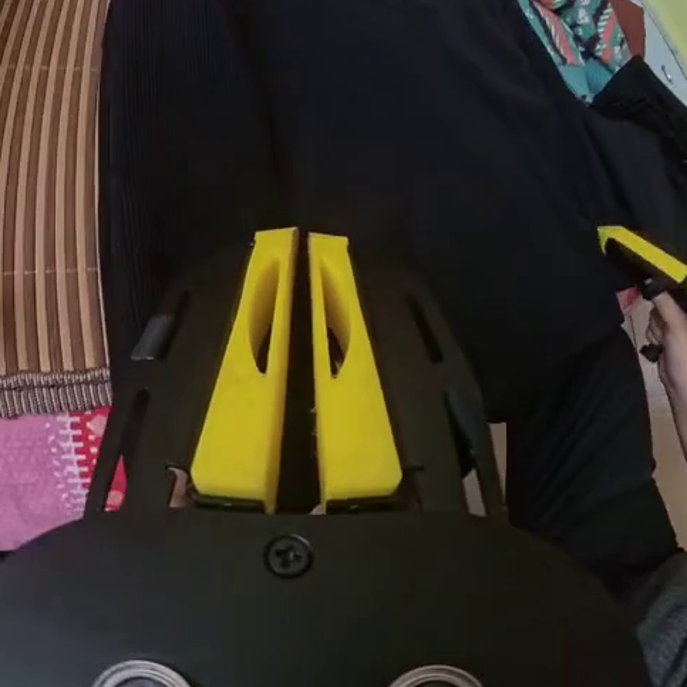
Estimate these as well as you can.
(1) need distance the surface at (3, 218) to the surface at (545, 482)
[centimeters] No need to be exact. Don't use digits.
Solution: seventy-one centimetres
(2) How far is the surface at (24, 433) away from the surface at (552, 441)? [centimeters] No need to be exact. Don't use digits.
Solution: sixty-eight centimetres
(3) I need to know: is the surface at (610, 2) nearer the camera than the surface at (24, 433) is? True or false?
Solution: false
